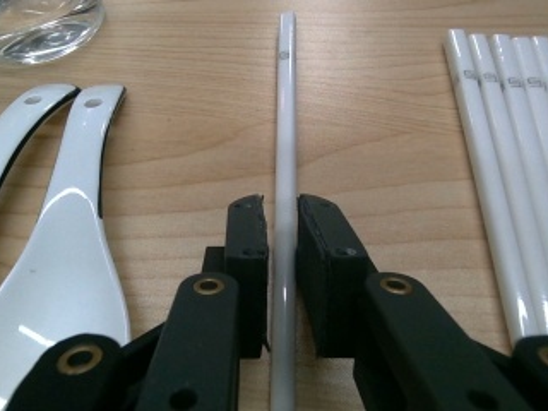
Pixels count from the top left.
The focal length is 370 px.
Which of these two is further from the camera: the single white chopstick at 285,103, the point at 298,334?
the single white chopstick at 285,103

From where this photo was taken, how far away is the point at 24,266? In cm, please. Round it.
10 cm

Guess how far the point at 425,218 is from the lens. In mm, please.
123 mm

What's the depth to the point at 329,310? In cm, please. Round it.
7 cm

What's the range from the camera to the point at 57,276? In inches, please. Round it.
4 in

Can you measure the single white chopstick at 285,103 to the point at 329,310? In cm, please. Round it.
9 cm

